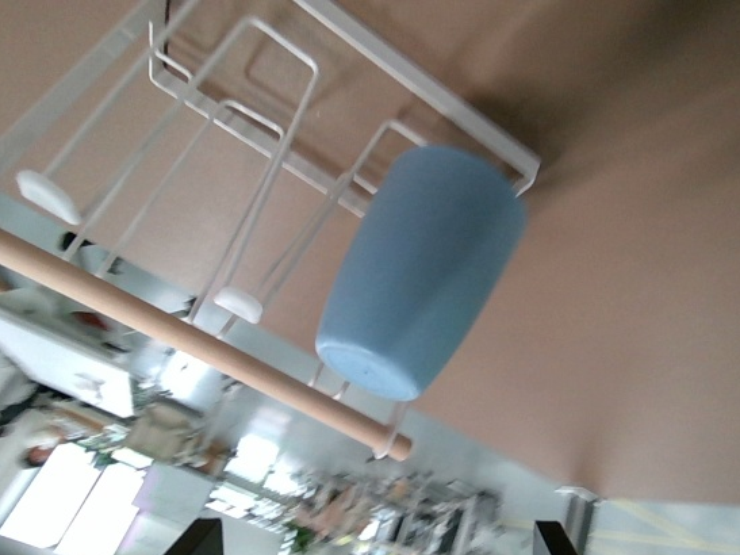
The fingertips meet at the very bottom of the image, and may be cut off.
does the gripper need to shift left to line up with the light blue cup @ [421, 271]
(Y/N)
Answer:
N
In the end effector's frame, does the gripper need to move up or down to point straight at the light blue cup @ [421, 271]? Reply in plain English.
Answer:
To aim directly at the light blue cup @ [421, 271], the end effector must shift, in its own frame, up.
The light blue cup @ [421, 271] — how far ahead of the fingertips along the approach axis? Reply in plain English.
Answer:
The light blue cup @ [421, 271] lies ahead of the gripper tips, along the gripper axis, by 70 mm.
